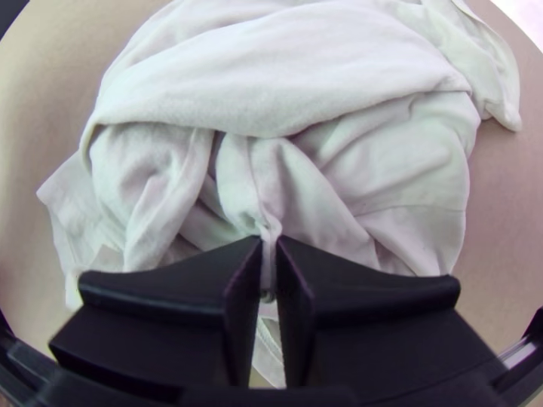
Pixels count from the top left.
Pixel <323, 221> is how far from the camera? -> 10.9 cm
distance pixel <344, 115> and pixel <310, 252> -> 7.0 cm
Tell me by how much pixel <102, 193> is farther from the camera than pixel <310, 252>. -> 3.7 cm
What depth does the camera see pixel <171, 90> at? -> 10.1 cm
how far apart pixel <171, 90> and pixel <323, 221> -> 8.8 cm
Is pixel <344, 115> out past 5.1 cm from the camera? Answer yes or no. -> yes
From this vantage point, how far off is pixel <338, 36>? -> 10.9 cm
